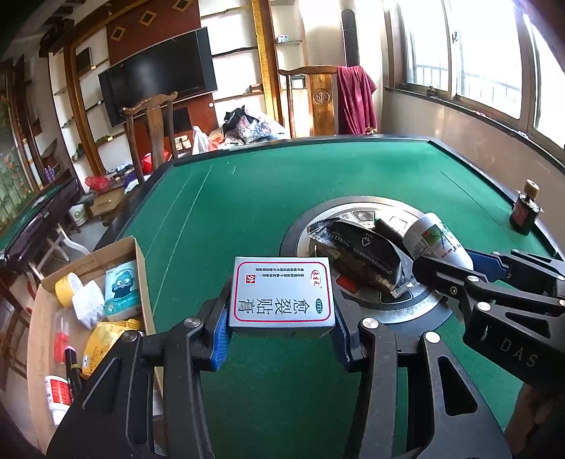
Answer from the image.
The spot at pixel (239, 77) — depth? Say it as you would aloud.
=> One hundred seventy centimetres.
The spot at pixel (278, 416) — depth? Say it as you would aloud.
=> Twelve centimetres.
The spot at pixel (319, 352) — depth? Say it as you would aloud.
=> Sixteen centimetres.
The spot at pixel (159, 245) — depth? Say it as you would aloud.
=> Twenty-nine centimetres.
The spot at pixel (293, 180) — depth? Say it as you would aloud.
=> Thirty-nine centimetres.
